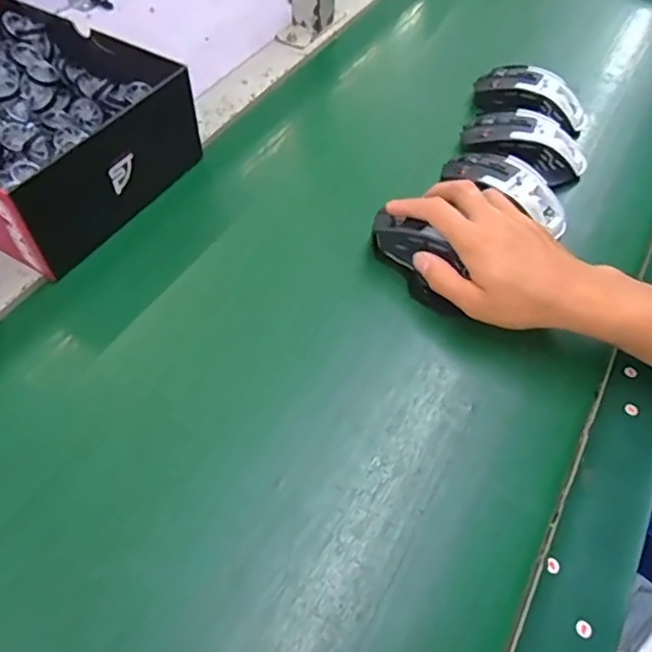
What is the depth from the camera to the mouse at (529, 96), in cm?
58.1
